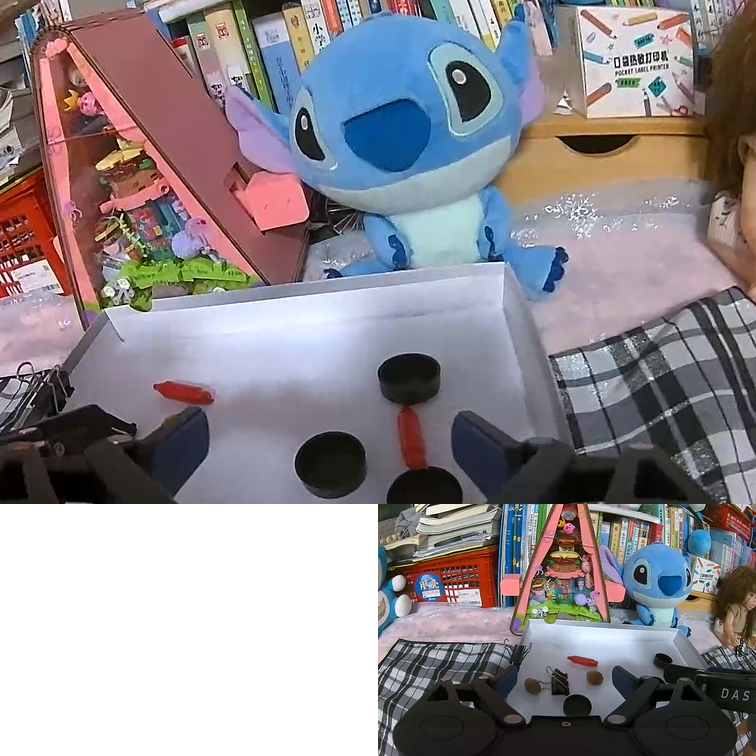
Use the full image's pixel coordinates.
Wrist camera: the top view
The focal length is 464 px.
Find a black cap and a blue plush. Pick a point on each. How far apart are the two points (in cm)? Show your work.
Black cap: pixel (331, 464), depth ≈ 20.9 cm
Blue plush: pixel (402, 126), depth ≈ 22.7 cm
Difference in the image plane ≈ 17.2 cm
Depth difference = 22.7 - 20.9 = 1.8 cm
Distance = √(difference in the image plane² + depth difference²) = √(17.2² + 1.8²) = 17.3 cm
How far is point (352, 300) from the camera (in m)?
0.291
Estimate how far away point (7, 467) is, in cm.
6.8
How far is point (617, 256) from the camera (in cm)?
29.3
